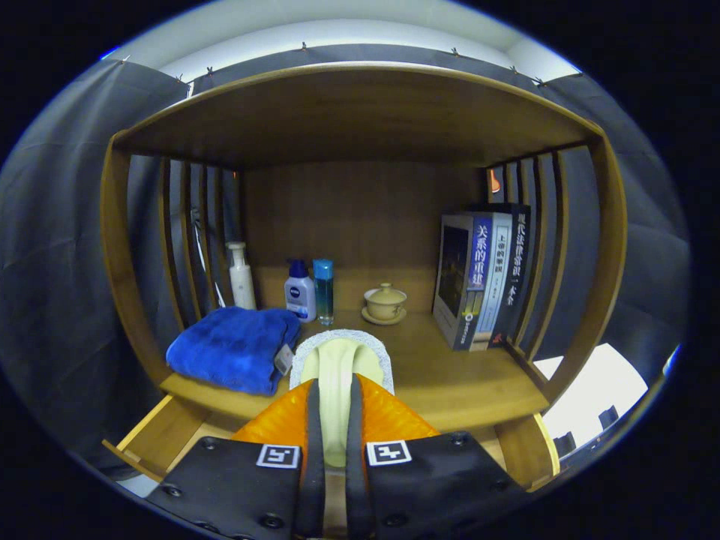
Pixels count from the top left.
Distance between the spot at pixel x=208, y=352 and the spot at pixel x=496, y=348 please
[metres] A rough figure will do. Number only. 0.47
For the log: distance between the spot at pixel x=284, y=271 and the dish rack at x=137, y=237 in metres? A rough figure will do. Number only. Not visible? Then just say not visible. not visible
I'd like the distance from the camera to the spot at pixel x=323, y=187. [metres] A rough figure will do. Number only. 0.48
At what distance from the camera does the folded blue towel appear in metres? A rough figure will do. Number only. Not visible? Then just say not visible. 0.27
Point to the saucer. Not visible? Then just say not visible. x=373, y=320
